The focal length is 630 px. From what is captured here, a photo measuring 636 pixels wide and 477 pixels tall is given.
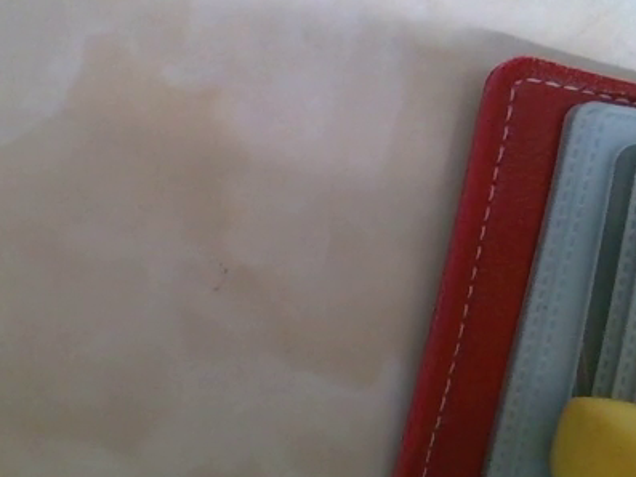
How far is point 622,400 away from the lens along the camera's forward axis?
0.099 meters

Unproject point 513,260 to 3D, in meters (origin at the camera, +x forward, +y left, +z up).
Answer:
(0.098, -0.028, -0.003)

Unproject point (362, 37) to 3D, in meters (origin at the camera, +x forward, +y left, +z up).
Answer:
(0.093, -0.007, 0.030)

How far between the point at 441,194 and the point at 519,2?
0.031m

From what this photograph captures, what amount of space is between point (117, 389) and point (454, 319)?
5.2 centimetres

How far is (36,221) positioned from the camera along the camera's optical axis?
88mm

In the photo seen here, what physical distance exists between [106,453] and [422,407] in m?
0.049

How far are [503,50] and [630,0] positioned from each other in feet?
0.071

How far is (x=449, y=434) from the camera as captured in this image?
0.101 m

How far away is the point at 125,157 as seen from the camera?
3.50 inches

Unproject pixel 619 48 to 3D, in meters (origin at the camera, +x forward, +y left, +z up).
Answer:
(0.102, -0.046, 0.030)

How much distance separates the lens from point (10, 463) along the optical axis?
9.3cm

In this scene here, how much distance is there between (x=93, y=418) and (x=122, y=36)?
5.8 cm

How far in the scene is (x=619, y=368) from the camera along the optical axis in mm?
98

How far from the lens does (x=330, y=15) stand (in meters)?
0.091

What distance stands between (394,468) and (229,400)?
0.029 metres

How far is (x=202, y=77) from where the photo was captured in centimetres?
8.9

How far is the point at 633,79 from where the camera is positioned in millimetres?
103
